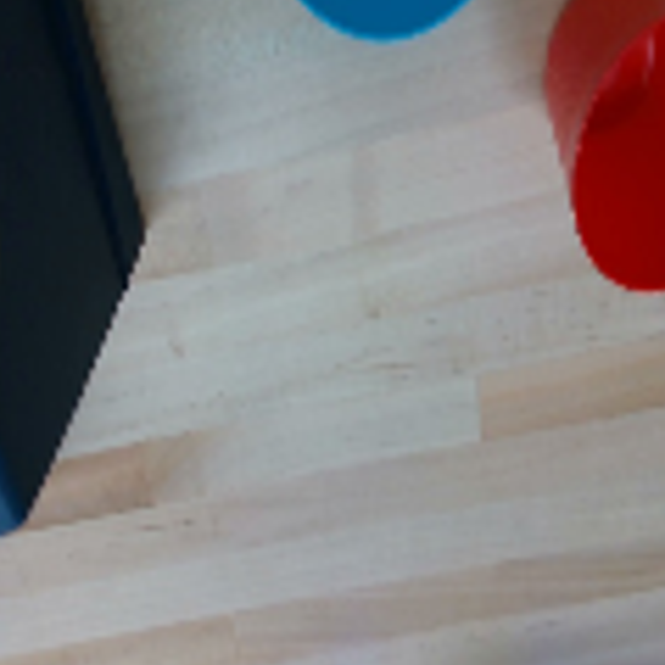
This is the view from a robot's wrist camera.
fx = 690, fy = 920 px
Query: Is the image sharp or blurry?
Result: Somewhat blurry, low resolution
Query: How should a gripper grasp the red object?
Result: Gently, by its side or rim
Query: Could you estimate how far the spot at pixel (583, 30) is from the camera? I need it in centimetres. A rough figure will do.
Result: 26
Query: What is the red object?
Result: Probably a cup
